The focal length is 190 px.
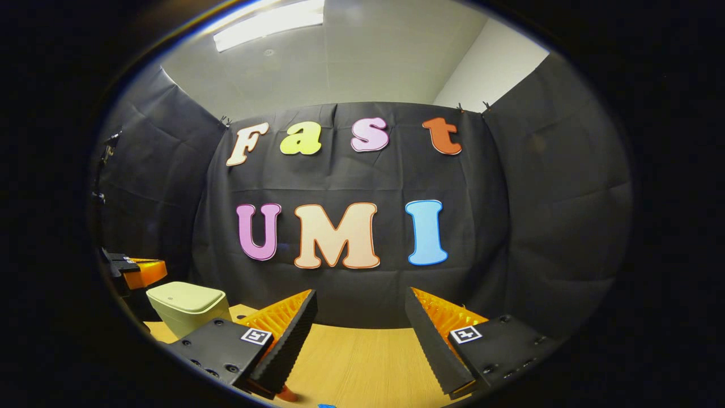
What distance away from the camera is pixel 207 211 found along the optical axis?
87.7 cm

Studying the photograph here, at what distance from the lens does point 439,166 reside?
29.54 inches

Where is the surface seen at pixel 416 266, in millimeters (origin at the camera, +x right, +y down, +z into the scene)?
(217, 191, 674)

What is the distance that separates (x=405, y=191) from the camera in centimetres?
74.1

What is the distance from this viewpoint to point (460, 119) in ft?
2.67

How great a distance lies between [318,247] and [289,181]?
0.38 m

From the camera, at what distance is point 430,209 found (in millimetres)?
707

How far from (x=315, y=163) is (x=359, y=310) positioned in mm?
771

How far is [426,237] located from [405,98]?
219.8cm

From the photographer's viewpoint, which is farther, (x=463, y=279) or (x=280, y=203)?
(x=280, y=203)

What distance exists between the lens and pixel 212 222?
852 millimetres

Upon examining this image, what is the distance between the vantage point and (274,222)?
783 mm

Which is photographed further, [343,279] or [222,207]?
[222,207]

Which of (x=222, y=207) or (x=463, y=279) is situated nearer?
(x=463, y=279)

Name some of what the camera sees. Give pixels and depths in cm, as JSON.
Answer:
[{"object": "wooden desktop", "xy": [363, 362], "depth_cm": 43.1}]

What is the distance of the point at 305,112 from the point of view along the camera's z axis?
0.94 m

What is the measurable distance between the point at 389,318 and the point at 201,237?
117.9 cm

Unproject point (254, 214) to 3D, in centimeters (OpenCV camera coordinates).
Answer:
(-51.0, -4.1, 80.8)
